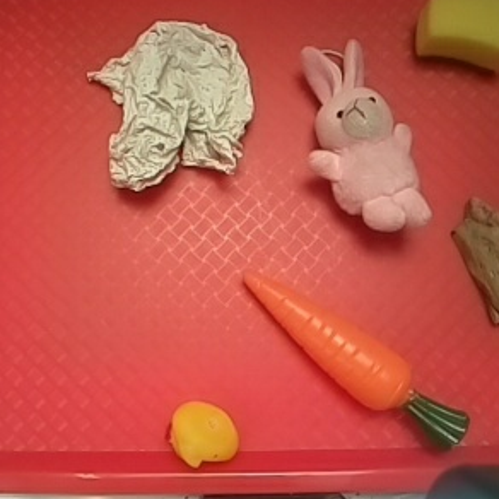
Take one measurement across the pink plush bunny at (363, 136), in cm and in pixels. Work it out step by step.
Real size ≈ 4.2 cm
Opposite edges: (322, 147), (405, 126)
Size in pixels = sqrt((405 - 322)^2 + (147 - 126)^2) = 86 px
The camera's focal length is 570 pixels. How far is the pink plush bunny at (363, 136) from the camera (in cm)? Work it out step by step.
Depth = focal length * real size / size in pixels = 570 * 4.2 / 86 = 27.8 cm
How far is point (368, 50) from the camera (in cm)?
30.1
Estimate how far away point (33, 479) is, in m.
0.272
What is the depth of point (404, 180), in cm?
26.5
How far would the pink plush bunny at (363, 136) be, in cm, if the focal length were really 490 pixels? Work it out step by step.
Depth = focal length * real size / size in pixels = 490 * 4.2 / 86 = 23.9 cm
